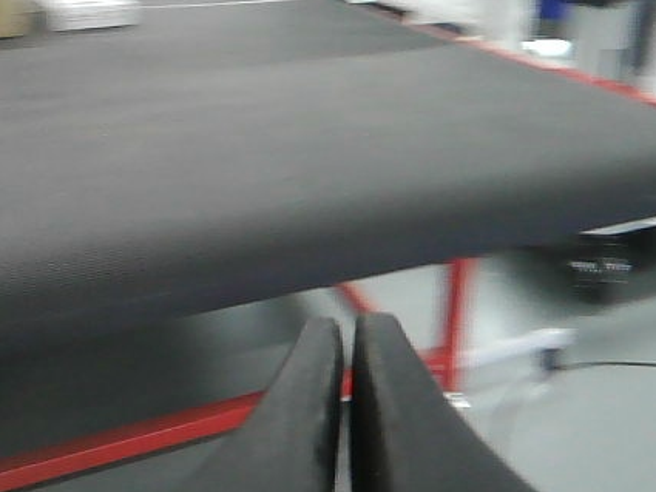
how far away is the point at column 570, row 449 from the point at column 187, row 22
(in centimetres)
approximately 119.5 centimetres

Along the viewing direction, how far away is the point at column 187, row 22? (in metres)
approximately 1.636 metres

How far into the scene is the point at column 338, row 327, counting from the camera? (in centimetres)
approximately 11.2 centimetres

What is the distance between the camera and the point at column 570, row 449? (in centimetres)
approximately 158.1 centimetres

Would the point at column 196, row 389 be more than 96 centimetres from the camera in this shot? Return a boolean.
true

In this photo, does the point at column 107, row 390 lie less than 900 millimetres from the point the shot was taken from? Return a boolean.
false

